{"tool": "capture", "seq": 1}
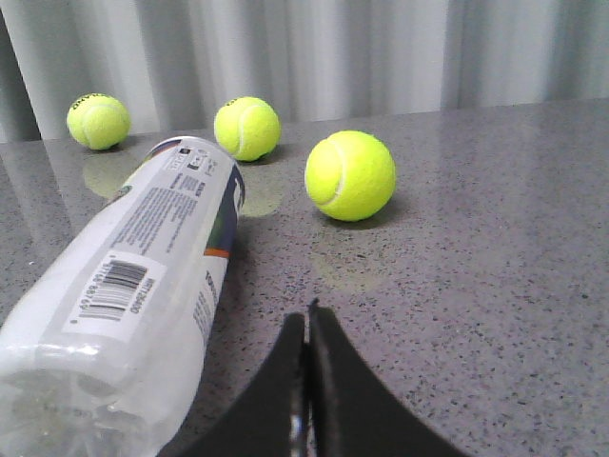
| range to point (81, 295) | 15.6 cm |
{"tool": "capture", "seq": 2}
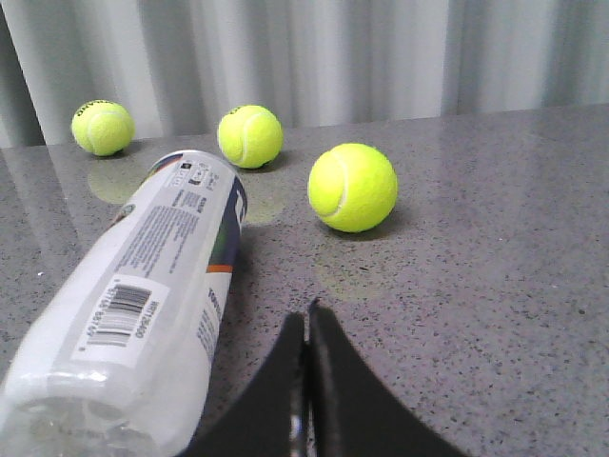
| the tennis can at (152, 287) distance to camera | 18.6 cm |
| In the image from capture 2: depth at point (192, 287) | 20.0 cm |
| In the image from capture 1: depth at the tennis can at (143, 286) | 16.8 cm |
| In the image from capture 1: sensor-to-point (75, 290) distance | 15.8 cm |
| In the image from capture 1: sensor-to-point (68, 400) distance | 13.7 cm |
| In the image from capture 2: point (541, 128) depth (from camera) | 56.0 cm |
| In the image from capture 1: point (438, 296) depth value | 25.3 cm |
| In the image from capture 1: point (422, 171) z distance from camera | 42.7 cm |
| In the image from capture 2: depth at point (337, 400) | 7.5 cm |
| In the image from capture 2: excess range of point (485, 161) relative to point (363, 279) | 17.4 cm |
